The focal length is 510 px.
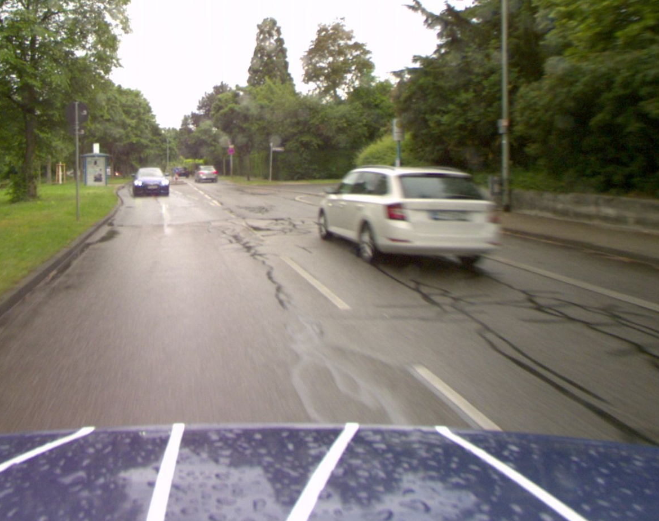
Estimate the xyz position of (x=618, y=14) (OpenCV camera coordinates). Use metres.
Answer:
(6.05, -5.48, 12.75)

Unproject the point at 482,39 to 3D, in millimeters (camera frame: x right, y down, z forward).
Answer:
(4594, -6964, 17165)

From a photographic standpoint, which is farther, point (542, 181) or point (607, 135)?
point (542, 181)

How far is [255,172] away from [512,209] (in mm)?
45265

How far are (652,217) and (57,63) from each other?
19957 mm

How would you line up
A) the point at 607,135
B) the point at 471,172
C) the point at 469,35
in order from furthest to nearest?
the point at 471,172
the point at 469,35
the point at 607,135

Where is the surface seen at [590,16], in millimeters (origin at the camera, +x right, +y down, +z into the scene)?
(6112, -6057, 14055)

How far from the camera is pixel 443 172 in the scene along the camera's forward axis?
21.6m

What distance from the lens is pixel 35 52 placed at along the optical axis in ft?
58.0

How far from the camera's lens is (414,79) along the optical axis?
2024 centimetres

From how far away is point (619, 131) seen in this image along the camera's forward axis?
13.2 metres

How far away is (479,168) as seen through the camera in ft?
68.8

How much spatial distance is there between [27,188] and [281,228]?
12.9m

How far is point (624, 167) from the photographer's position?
13.6m

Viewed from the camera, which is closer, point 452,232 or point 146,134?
point 452,232

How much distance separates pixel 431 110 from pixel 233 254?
11.5 metres

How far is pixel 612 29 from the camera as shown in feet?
42.1

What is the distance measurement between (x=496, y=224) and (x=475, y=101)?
1293cm

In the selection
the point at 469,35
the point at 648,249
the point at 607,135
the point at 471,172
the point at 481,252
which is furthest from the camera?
the point at 471,172

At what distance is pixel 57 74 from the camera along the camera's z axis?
19477 millimetres

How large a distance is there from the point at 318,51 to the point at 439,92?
25.8 m

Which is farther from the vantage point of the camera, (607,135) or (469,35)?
(469,35)

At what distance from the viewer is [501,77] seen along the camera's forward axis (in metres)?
16.4
